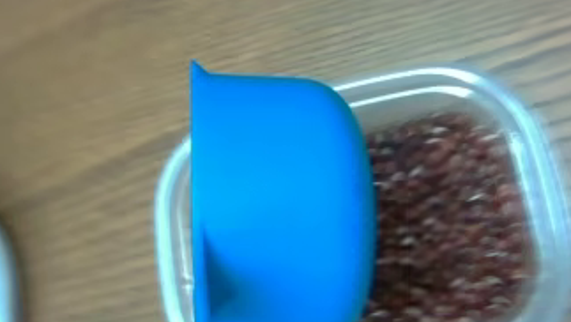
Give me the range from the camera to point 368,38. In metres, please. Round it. 0.31 metres
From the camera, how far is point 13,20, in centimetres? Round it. 40 centimetres
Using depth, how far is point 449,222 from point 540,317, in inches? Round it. 2 inches
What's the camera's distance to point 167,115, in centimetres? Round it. 35 centimetres
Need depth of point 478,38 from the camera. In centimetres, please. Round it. 29 centimetres
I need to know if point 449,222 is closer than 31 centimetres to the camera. Yes
